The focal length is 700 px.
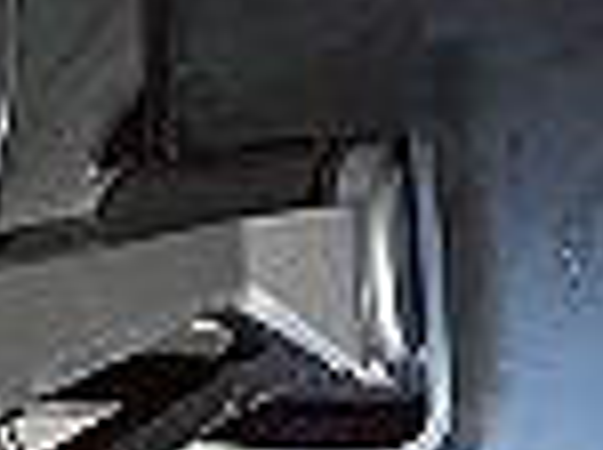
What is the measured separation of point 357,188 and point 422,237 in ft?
0.18

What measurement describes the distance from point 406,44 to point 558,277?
0.17m

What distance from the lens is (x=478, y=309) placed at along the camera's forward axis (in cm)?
39.6

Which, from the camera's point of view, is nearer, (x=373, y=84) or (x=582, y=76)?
(x=582, y=76)

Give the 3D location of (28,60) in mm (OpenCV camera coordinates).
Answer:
(-203, -123, 520)

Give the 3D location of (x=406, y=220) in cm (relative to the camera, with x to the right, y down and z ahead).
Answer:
(5.4, -0.2, 36.3)

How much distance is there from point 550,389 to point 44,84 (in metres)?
0.40

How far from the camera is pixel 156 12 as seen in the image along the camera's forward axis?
495 mm

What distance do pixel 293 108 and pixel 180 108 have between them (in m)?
0.09

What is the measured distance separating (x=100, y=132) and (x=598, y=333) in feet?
1.14

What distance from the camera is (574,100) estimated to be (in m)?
0.38

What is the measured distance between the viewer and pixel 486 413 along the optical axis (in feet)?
1.29

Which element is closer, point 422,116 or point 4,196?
point 422,116

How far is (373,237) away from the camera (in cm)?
33.2

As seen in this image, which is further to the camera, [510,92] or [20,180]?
[20,180]

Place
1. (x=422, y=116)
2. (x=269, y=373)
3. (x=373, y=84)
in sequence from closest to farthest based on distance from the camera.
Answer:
1. (x=269, y=373)
2. (x=422, y=116)
3. (x=373, y=84)

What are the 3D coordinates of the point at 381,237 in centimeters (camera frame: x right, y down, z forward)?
(3.9, 0.5, 33.5)

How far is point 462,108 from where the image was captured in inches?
15.78

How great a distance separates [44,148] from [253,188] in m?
0.23

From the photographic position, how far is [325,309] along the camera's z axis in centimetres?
30.0

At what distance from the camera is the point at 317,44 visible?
0.47 metres

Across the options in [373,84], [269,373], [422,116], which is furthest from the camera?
[373,84]

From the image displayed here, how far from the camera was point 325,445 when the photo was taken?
16.39 inches
